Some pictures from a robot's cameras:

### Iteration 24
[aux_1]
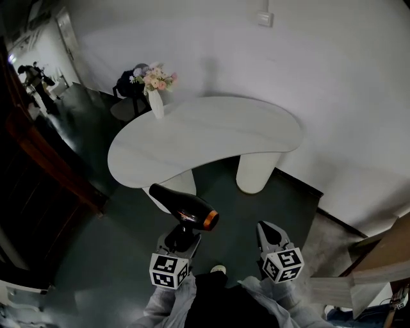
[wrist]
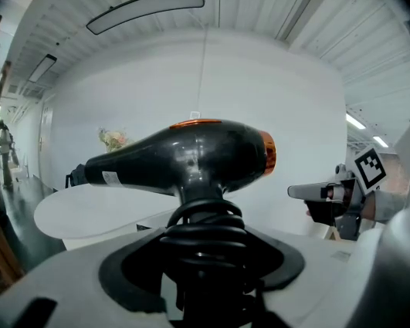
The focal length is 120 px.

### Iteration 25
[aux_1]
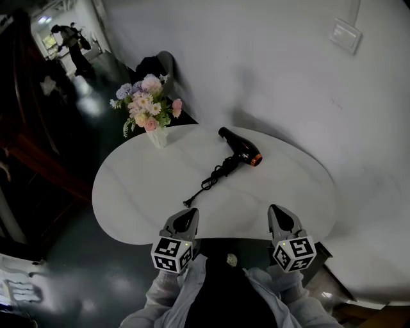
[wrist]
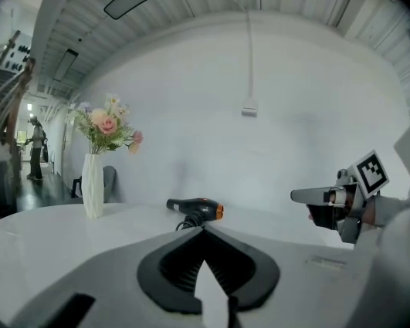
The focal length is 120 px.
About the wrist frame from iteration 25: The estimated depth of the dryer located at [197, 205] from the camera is 408 mm.
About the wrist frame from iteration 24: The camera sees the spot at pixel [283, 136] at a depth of 1020 mm.
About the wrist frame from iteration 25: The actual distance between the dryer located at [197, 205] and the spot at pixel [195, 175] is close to 359 mm.
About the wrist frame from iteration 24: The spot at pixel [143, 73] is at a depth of 1096 mm.
